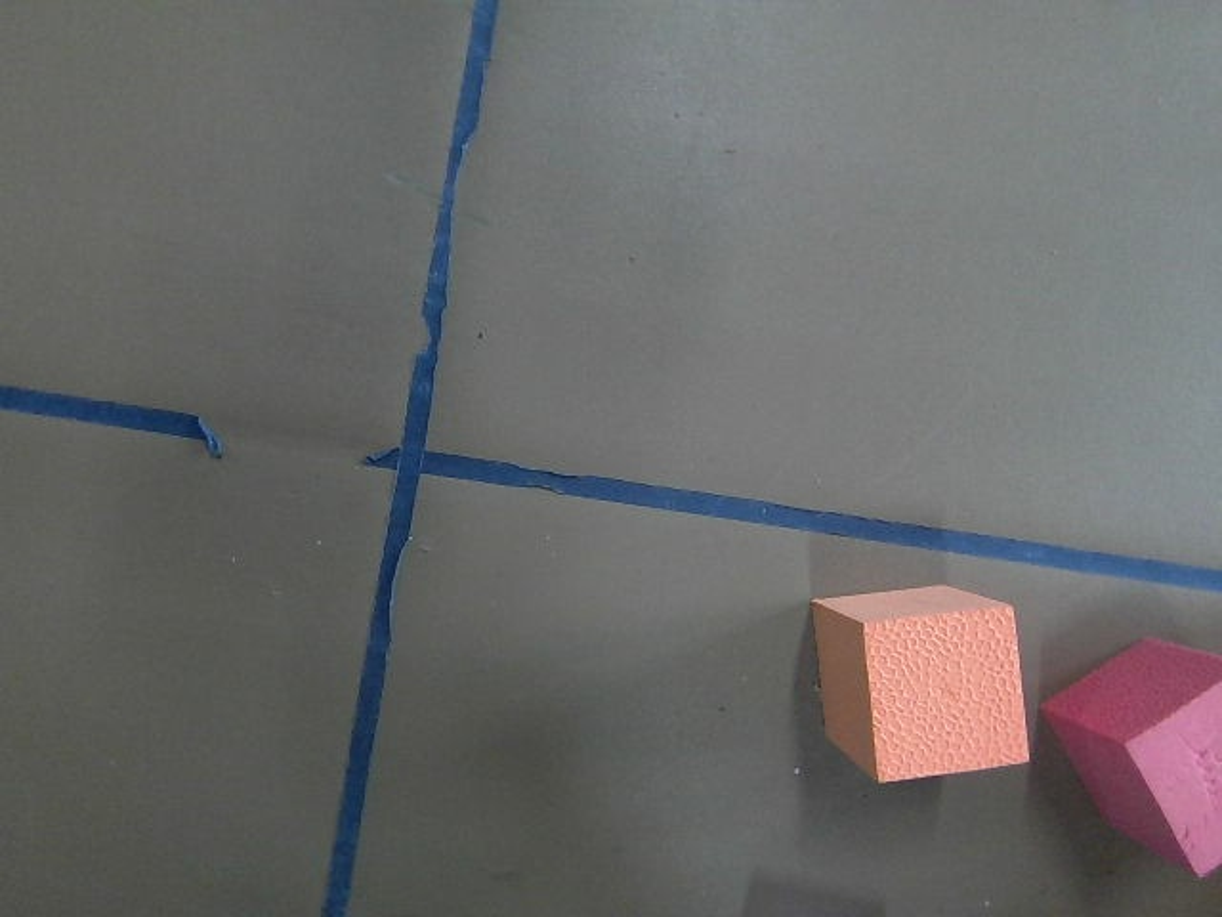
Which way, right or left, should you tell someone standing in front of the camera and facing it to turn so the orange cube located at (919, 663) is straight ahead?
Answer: left
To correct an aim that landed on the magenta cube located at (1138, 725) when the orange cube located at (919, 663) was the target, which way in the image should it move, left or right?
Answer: left
